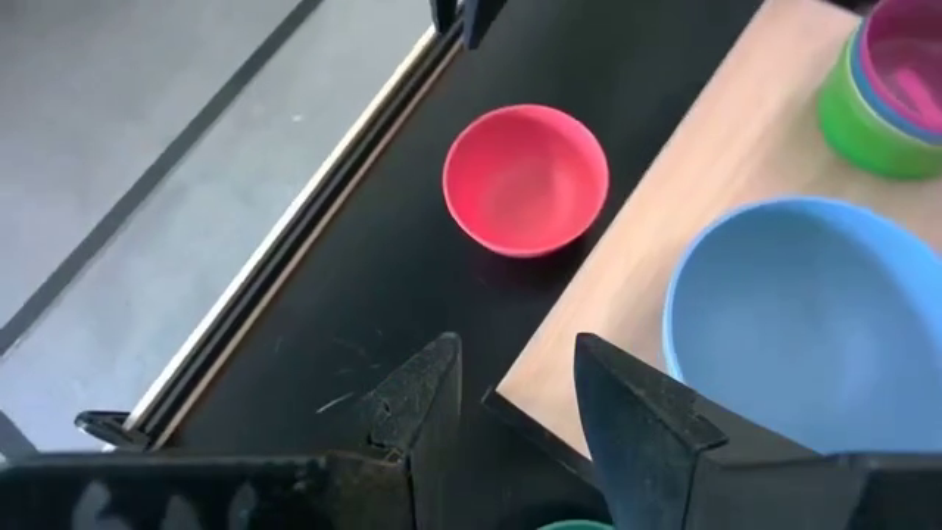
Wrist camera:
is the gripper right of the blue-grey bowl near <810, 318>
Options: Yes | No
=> No
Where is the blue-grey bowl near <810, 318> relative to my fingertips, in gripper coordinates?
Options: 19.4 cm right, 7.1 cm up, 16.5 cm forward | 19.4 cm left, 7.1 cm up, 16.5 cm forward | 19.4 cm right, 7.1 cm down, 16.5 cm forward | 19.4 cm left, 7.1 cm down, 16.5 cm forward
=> 19.4 cm right, 7.1 cm down, 16.5 cm forward
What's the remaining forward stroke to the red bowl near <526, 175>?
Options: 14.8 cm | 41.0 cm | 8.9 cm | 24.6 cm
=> 41.0 cm
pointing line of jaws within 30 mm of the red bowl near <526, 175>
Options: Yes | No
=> No
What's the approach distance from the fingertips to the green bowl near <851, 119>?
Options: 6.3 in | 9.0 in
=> 9.0 in
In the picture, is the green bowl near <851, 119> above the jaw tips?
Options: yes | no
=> yes
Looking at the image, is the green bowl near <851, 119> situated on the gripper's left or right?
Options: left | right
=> right
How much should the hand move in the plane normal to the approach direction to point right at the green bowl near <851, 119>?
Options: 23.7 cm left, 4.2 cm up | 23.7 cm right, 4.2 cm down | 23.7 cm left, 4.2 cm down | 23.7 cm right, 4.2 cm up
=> 23.7 cm right, 4.2 cm up
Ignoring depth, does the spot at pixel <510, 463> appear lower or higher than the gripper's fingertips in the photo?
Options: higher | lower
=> lower
